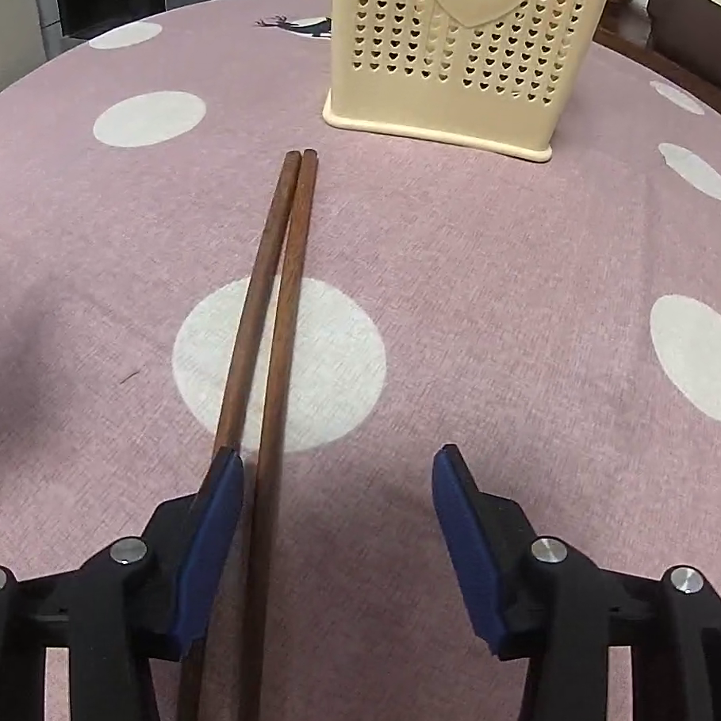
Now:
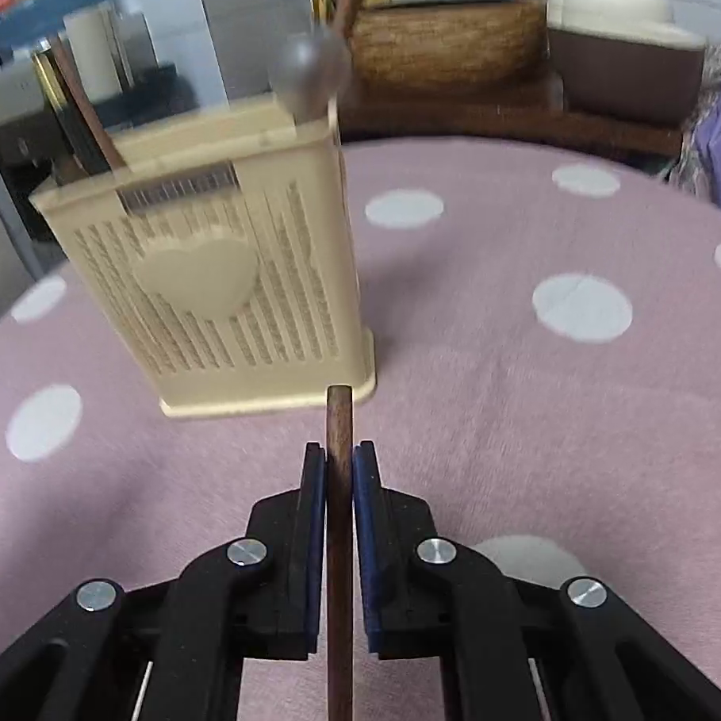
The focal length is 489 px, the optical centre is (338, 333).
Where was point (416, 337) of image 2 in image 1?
[573, 137]
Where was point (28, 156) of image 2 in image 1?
out of view
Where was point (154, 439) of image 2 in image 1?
[315, 140]
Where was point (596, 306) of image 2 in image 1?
[705, 175]
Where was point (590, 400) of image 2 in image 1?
[716, 231]
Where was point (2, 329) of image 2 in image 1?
[77, 53]
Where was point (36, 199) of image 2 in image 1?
out of view
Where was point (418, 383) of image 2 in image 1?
[585, 167]
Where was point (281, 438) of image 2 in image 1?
[470, 167]
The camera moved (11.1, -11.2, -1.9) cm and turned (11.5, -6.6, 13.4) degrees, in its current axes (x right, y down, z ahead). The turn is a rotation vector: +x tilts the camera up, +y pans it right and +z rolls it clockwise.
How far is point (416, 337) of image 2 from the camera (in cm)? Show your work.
Same point in image 1: (573, 137)
Lens distortion: too large to triangulate
Depth ≈ 30.2 cm
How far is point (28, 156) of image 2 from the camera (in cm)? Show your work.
Same point in image 1: out of view, so can't triangulate
Depth ≈ 78.5 cm
